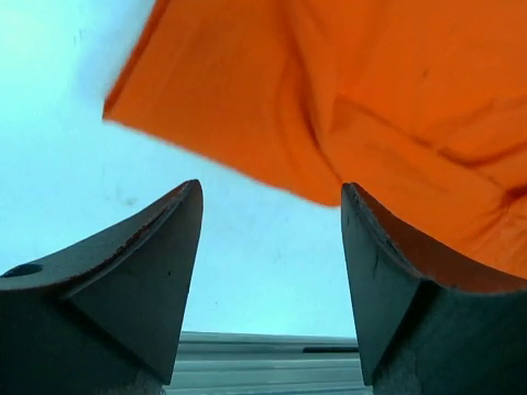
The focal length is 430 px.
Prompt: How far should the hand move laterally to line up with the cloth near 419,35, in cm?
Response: right: 9.5

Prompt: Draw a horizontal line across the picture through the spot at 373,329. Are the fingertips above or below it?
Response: above

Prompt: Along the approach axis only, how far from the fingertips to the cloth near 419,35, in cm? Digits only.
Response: 16.7

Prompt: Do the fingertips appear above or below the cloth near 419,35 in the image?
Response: below

